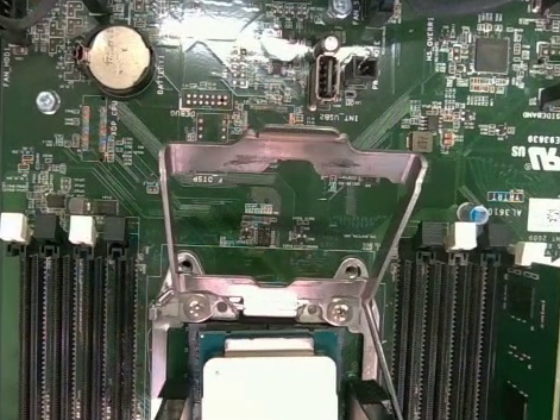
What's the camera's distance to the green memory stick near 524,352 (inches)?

5.8 inches

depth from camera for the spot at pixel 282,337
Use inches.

6.1 inches

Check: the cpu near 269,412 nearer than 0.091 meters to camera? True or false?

False

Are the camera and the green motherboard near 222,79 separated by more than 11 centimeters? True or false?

True

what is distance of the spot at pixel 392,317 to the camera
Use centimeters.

16.3 centimeters

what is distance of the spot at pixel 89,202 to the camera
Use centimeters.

15.3 centimeters

